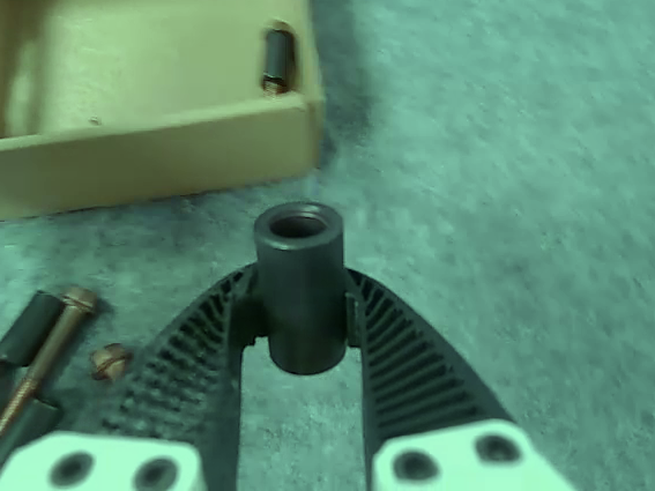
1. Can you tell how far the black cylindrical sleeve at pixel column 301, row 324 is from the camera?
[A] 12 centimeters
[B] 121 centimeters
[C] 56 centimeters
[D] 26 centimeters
[A] 12 centimeters
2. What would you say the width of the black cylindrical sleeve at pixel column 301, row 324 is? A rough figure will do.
2 centimeters
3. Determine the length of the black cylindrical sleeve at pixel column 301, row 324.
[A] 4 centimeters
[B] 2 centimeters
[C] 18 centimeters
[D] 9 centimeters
[A] 4 centimeters
